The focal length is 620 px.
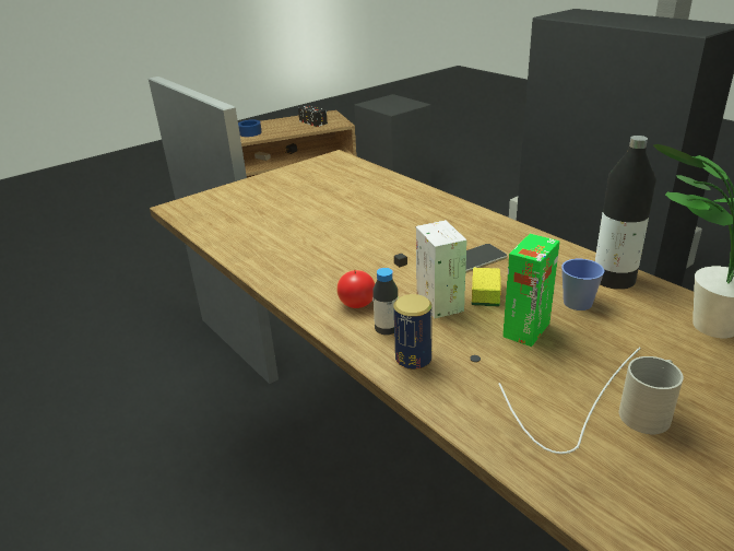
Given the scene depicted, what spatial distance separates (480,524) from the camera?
6.190 ft

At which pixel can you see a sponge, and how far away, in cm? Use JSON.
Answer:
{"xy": [486, 286], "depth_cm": 125.5}

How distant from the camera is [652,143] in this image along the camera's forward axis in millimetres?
2055

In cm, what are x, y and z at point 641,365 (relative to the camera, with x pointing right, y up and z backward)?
(43.1, -14.1, -97.1)

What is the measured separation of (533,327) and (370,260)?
459 millimetres

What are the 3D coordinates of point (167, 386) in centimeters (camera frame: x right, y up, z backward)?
(-80.1, -44.6, -251.5)

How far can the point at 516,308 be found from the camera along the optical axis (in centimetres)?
112.6

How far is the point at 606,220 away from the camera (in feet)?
4.091

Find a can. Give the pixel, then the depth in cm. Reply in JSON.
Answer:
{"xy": [413, 331], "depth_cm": 106.0}

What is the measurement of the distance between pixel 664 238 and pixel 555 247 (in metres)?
1.279

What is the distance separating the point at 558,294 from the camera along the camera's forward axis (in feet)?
4.232

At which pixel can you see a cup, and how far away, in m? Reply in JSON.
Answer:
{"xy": [580, 288], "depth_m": 1.201}

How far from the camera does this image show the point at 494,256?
142.4cm

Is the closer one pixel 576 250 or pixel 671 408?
pixel 671 408

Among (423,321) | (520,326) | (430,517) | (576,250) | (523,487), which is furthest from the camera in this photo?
(430,517)

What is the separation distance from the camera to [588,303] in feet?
4.024

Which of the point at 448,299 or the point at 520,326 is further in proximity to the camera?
the point at 448,299

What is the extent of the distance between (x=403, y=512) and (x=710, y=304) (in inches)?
46.75

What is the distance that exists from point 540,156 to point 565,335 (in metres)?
1.429

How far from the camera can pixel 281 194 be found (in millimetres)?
1816
